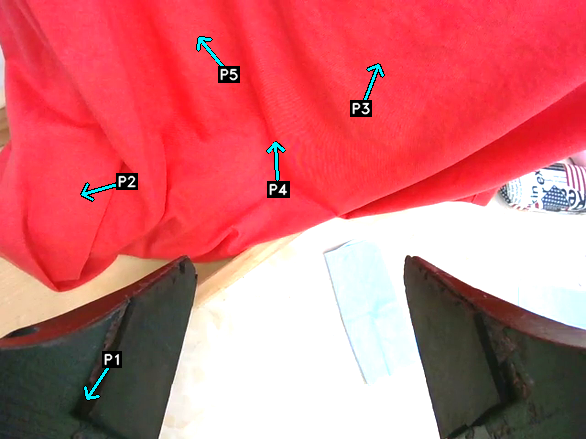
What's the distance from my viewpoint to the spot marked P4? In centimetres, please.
26.7cm
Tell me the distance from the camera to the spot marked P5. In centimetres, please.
19.9cm
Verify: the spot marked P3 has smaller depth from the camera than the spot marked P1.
No
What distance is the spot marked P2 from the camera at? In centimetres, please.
24.3cm
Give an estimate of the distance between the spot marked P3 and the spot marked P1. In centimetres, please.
18.5cm
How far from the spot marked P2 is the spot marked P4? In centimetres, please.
13.8cm
